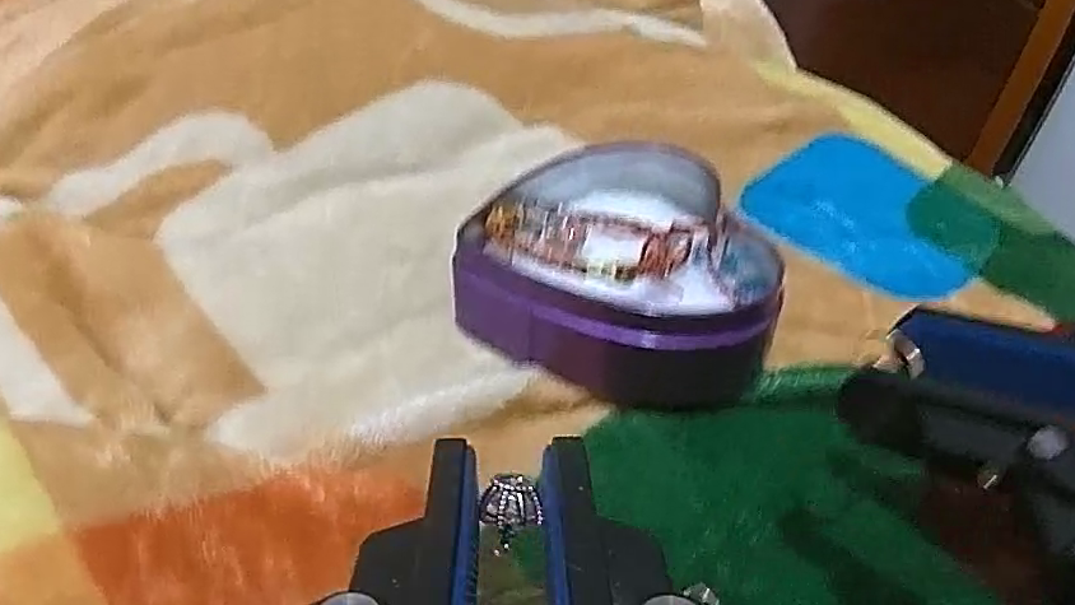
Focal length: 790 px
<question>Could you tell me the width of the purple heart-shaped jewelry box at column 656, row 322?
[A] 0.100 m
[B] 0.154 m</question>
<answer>[A] 0.100 m</answer>
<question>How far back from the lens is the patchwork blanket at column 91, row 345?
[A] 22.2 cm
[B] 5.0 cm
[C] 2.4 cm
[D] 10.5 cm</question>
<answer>[A] 22.2 cm</answer>
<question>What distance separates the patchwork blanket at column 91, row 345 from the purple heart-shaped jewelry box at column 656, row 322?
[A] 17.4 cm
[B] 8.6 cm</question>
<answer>[A] 17.4 cm</answer>
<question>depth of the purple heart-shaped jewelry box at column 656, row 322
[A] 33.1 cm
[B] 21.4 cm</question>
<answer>[B] 21.4 cm</answer>
